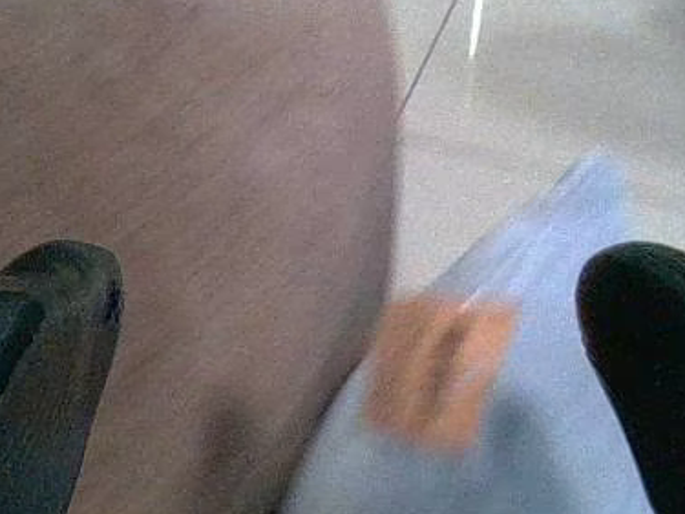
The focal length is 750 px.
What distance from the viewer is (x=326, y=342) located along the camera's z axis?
0.848 ft

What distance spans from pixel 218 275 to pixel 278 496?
0.072 metres

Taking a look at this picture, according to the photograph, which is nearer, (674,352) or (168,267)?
(674,352)

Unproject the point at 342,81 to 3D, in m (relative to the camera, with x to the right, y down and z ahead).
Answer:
(0.000, -0.074, 0.312)

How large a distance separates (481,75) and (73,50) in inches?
27.37

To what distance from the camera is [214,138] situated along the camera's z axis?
0.265 meters

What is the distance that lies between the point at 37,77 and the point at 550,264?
0.191m

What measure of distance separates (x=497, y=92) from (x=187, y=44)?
65.4cm

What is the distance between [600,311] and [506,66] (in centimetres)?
85.8

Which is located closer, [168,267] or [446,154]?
[168,267]

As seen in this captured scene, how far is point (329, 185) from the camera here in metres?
0.279

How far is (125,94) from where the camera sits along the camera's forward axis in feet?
0.872

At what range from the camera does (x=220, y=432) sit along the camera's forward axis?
8.73 inches

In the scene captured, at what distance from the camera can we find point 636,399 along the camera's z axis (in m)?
0.094

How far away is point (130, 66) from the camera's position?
275mm

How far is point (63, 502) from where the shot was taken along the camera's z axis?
0.086m

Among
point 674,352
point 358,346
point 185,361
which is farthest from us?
point 358,346

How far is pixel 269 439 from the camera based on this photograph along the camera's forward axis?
0.234 meters

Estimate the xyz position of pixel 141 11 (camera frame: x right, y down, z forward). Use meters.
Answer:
(-0.082, -0.100, 0.296)

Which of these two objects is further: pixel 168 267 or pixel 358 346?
pixel 358 346

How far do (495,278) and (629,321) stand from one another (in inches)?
6.19

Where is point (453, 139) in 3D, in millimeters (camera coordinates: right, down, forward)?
(124, -132, 845)

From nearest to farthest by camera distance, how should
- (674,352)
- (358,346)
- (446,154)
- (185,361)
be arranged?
(674,352), (185,361), (358,346), (446,154)
